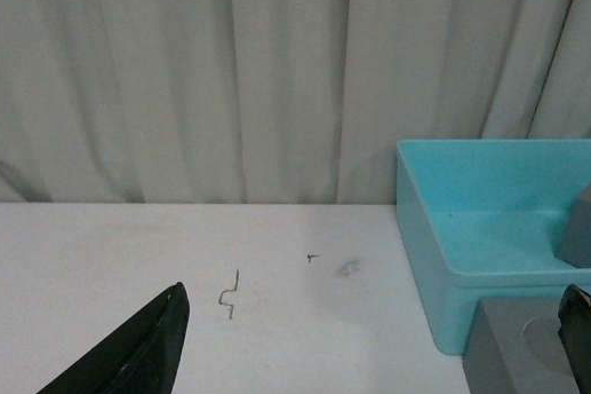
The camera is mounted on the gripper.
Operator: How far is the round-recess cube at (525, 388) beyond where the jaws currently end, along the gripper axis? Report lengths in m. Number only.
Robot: 0.105
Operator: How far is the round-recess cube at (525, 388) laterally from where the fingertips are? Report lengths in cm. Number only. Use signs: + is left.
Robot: -11.6
